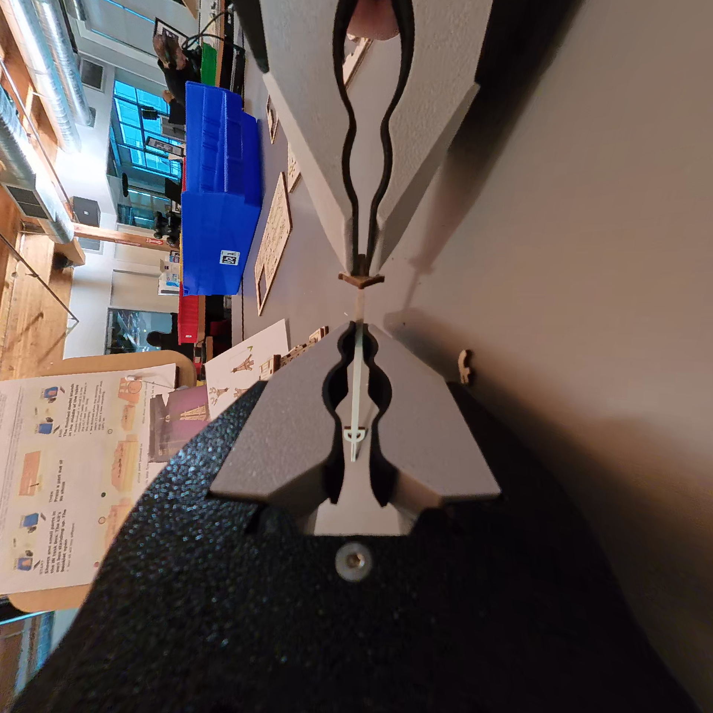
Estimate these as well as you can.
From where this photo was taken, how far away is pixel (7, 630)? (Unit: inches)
162.7 inches.
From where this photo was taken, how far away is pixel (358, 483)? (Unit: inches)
6.9 inches.
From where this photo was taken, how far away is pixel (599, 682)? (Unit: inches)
1.5 inches.
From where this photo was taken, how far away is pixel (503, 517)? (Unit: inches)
2.4 inches.
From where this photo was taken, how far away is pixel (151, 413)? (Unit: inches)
17.2 inches.
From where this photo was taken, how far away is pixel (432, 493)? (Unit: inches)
2.5 inches.
